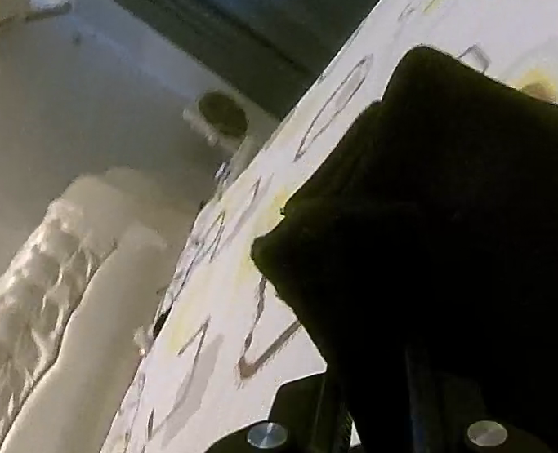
<question>Depth reading at pixel <25, 354>?</question>
<answer>1.39 m</answer>
<question>What's the z-distance of pixel <203, 282> from the camera?</question>
<answer>1.29 m</answer>
<question>Let me check the distance from pixel <247, 73> to pixel <249, 128>.</question>
<answer>0.43 m</answer>
<question>Could you work out the distance between pixel <203, 282> and pixel <25, 354>?</question>
<answer>0.66 m</answer>
